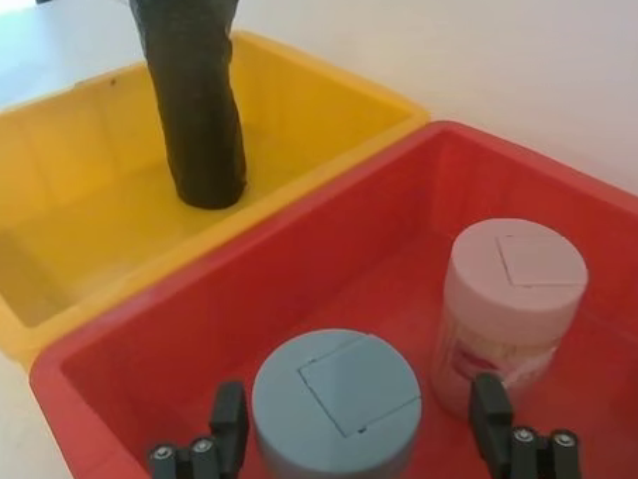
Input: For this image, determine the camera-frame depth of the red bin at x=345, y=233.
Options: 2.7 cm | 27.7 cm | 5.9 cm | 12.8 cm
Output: 27.7 cm
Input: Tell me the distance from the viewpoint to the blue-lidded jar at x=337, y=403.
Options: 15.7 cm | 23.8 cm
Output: 15.7 cm
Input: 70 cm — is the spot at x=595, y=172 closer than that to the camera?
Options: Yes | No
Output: Yes
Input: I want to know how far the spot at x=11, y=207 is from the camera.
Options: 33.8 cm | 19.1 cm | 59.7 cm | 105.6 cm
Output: 33.8 cm
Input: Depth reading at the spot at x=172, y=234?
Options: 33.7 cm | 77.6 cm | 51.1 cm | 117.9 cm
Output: 33.7 cm
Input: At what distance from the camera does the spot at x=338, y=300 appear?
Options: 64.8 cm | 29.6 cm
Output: 29.6 cm
